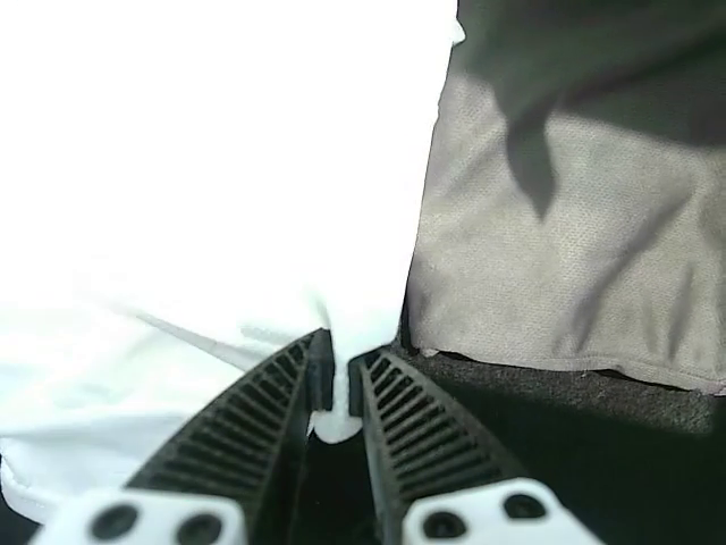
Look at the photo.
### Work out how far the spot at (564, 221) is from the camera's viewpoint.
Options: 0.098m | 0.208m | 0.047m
0.208m

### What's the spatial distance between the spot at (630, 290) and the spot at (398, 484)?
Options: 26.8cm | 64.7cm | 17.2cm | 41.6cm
17.2cm

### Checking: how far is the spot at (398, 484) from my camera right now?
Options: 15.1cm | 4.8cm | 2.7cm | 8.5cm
8.5cm

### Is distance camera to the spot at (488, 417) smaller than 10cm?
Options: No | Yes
No

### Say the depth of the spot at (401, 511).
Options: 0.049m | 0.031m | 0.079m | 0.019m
0.079m

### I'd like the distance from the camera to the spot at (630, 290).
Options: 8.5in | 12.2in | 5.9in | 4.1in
8.5in

